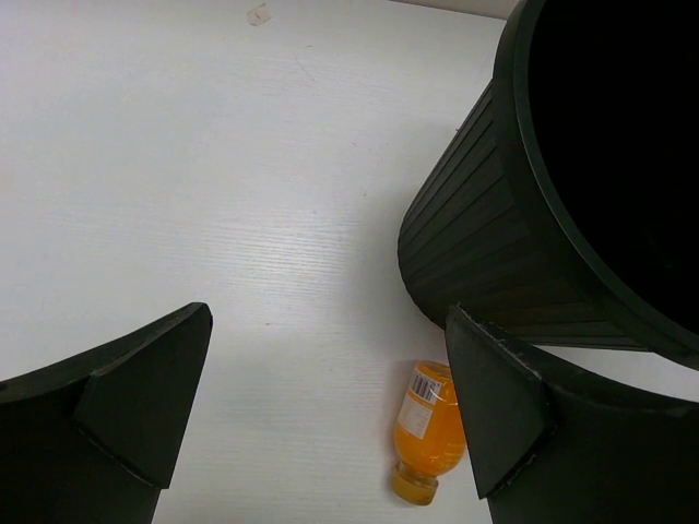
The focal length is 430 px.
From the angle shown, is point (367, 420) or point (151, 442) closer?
point (151, 442)

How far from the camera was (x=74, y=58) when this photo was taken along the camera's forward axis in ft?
1.450

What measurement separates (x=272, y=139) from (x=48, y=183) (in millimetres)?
222

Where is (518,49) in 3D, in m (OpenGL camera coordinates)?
(0.080, 0.098, -0.192)

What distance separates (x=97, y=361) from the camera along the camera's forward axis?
93 millimetres

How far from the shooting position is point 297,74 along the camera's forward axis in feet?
1.569

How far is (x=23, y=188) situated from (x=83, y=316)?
0.456 ft

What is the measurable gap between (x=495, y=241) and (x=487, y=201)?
23 millimetres

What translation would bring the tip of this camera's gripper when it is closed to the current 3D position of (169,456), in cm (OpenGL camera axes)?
(-4.3, -3.7, 3.1)

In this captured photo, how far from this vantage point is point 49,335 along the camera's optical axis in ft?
1.253

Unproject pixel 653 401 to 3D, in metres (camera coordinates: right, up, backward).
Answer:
(0.050, -0.021, -0.067)

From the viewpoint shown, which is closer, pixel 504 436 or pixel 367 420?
pixel 504 436

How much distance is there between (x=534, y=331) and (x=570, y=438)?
0.729 feet

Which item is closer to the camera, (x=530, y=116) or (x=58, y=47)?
(x=530, y=116)

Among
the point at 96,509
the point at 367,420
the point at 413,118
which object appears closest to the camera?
the point at 96,509

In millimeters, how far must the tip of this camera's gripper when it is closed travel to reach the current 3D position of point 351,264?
291

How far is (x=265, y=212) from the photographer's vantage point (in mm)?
438

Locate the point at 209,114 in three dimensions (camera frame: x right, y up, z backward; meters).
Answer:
(-0.140, 0.161, -0.452)

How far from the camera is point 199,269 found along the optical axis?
0.415 metres

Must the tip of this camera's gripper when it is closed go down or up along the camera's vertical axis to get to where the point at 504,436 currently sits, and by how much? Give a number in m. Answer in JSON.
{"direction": "down", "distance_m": 0.021}

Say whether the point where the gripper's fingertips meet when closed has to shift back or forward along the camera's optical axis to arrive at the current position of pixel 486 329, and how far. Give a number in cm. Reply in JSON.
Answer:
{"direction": "back", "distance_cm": 3.3}

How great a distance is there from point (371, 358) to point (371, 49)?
354 mm

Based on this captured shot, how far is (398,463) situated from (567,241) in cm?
29.0

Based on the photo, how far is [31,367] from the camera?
374 millimetres

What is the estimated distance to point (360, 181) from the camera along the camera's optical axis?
462mm

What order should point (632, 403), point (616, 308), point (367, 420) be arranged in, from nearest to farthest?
point (632, 403)
point (616, 308)
point (367, 420)

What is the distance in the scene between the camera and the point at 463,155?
26.7 cm
